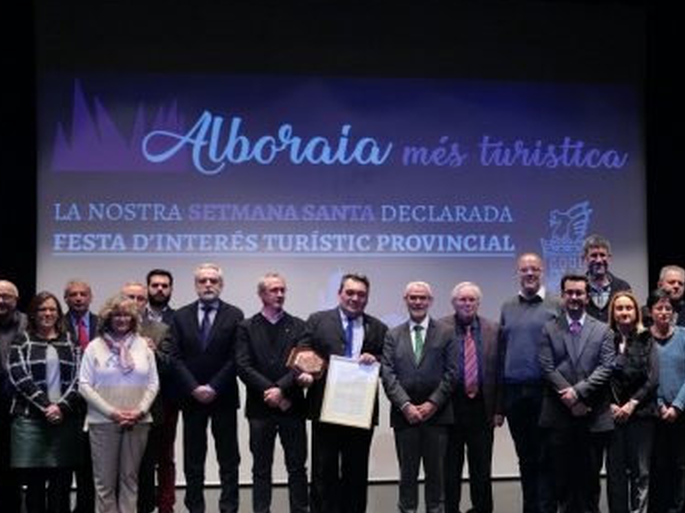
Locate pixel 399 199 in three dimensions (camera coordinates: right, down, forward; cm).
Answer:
(43, -43, 889)

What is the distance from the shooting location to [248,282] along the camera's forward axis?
8.76 metres

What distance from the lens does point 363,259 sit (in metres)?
8.82

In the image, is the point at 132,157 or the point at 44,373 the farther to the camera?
the point at 132,157

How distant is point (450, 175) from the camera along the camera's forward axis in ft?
29.4

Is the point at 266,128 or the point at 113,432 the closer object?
the point at 113,432

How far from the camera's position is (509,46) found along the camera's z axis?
9.09 metres

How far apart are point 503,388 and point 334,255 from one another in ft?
8.58

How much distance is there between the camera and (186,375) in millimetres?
6454

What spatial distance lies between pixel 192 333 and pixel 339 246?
2.47 m

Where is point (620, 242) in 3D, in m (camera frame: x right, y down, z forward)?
(2.11, -0.11, 8.94)

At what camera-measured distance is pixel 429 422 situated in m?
6.19

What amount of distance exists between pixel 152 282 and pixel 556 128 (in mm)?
3648

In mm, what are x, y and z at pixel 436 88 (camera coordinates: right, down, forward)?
(709, -1273, 9018)

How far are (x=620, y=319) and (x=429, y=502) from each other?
1394 mm

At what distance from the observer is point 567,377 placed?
603cm

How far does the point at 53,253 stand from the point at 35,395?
267 cm

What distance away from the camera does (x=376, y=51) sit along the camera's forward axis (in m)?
9.02

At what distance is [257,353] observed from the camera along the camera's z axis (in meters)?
6.39

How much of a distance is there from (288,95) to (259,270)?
1.32 m

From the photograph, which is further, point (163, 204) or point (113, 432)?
point (163, 204)
